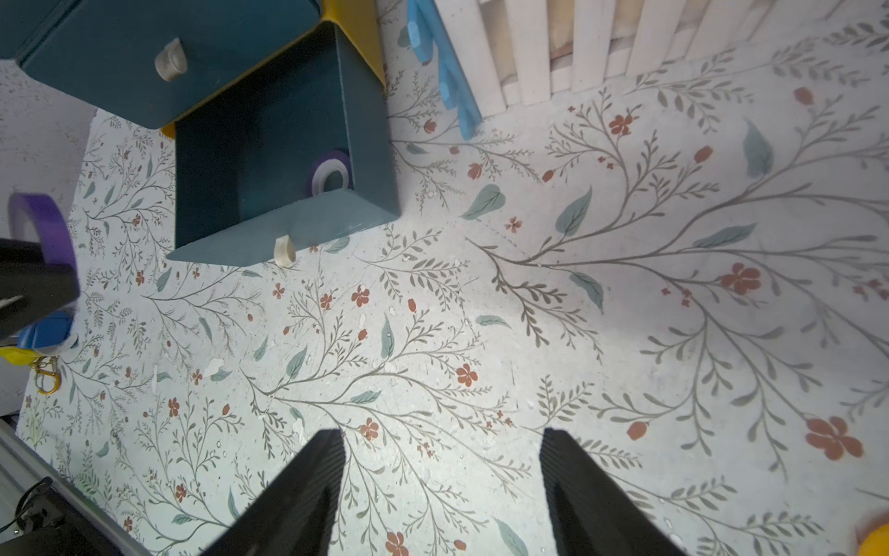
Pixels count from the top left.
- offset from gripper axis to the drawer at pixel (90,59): left by 22.6 cm, up by 11.3 cm
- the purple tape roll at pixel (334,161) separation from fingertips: 24.7 cm
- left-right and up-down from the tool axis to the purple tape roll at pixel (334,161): left by 9.6 cm, up by 4.7 cm
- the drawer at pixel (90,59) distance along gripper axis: 16.9 cm
